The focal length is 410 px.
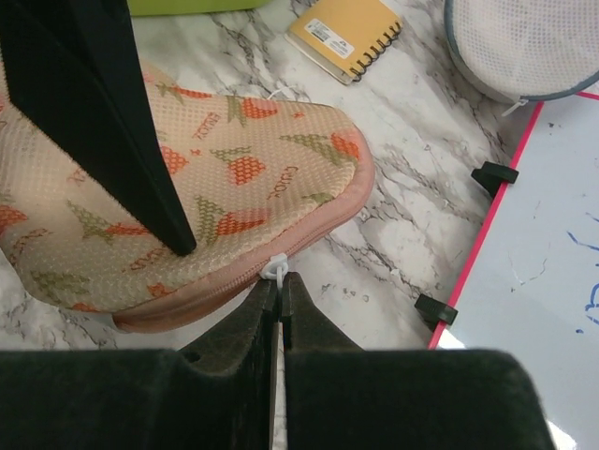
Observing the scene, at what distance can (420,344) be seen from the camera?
339mm

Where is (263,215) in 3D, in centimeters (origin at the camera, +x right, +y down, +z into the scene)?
(-1.3, -0.4, 14.8)

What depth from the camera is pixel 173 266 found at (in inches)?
5.07

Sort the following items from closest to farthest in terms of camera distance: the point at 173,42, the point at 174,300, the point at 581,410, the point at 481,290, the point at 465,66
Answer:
the point at 174,300, the point at 581,410, the point at 481,290, the point at 173,42, the point at 465,66

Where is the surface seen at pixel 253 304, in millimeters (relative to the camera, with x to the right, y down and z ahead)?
(-12, 21, 108)

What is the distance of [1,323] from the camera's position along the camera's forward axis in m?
0.27

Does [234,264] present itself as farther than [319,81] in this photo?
No

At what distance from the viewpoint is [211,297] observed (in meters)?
0.13

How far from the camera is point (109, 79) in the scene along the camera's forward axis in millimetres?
94

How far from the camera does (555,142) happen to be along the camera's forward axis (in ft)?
1.25

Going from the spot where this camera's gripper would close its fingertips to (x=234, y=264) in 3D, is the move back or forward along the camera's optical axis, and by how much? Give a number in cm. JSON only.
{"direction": "back", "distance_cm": 2.2}

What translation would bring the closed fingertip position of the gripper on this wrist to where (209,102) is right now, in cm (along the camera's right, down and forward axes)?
(-3.9, -8.2, 5.8)

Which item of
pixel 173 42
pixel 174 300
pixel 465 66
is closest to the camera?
pixel 174 300

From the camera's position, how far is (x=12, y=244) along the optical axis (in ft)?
0.46

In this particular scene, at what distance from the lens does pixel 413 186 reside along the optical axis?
0.38m

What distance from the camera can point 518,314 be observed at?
1.012ft

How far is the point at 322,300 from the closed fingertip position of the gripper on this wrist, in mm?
185

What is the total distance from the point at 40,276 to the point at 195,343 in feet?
0.27

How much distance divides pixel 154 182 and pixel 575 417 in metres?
0.31

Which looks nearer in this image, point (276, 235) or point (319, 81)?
point (276, 235)

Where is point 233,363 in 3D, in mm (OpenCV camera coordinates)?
(-11, 23, 68)

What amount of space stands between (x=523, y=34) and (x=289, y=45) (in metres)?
0.22

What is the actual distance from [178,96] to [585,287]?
1.055 ft

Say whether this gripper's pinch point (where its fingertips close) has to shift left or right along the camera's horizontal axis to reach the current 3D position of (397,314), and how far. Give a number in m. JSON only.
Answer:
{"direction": "right", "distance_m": 0.089}

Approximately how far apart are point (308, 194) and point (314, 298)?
188 millimetres

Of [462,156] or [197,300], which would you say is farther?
[462,156]

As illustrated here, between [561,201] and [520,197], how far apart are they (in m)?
0.03
